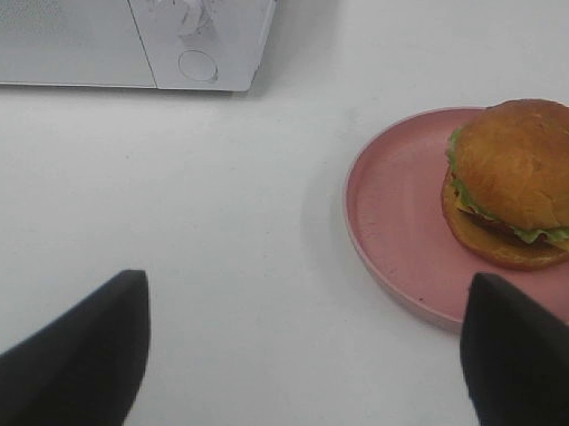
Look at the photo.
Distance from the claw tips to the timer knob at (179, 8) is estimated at 38cm.
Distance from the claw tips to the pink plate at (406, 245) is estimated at 30cm.
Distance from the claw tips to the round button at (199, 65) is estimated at 42cm.
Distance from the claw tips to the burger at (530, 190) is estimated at 25cm.
